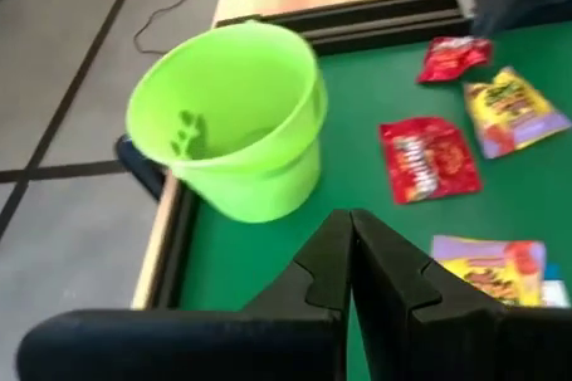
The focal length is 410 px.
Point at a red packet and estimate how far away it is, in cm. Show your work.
Location: (426, 150)
Edges: (387, 166), (467, 150)
Span in the image = sqrt((467 - 387)**2 + (166 - 150)**2) = 82 px
Real span ~ 7.0 cm
Distance from the camera = focal length * real span / span in the image = 410 * 7.0 / 82 = 35.0 cm
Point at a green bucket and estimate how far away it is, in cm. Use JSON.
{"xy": [228, 111], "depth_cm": 38.3}
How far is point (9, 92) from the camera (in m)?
2.178
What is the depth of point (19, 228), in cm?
157.3
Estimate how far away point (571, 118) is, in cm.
35.6
